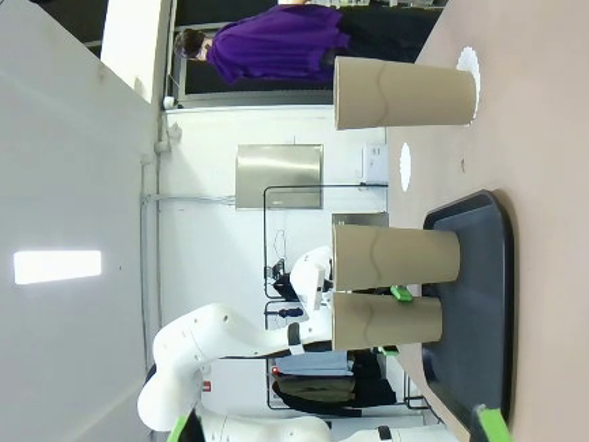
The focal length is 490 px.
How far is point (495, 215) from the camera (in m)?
0.448
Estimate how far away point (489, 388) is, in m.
0.487
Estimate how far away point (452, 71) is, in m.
0.517
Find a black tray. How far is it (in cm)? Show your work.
Location: (468, 366)
Opposite edges: (467, 197), (467, 424)
Size in pixels = 424 - 197 = 227 px
Actual size ≈ 26.0 cm
Depth = focal length · actual size / size in pixels = 490 · 26.0 / 227 = 56.1 cm
